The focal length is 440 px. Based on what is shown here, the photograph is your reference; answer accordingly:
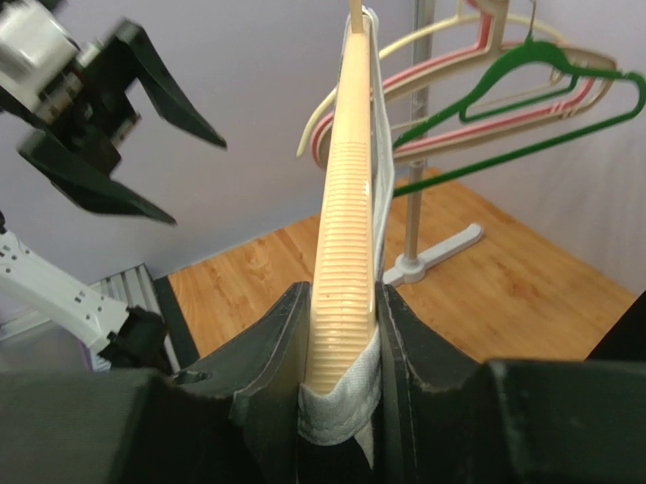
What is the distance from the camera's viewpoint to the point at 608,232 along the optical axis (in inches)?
29.47

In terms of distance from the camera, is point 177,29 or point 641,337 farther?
point 177,29

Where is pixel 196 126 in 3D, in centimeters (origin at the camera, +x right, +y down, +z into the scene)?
(-11.6, -10.7, 40.3)

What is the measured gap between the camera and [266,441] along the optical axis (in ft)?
0.230

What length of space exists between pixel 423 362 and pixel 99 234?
918mm

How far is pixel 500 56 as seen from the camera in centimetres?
45.3

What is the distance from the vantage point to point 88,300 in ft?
1.954

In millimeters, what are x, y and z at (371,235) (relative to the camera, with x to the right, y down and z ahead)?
(17, -2, 145)

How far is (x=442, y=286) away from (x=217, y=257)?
1.556 feet

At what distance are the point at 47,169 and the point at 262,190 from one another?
2.201ft

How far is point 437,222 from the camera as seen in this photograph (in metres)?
0.955

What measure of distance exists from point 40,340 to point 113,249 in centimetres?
20.9

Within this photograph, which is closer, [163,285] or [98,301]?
[98,301]

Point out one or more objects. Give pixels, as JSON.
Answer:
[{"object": "green hanger", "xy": [525, 52]}, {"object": "cream hanger", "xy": [343, 252]}]

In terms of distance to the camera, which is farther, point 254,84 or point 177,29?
point 254,84

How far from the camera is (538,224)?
88.7 cm

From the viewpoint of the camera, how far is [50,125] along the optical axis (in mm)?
327

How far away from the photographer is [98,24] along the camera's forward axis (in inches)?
26.80
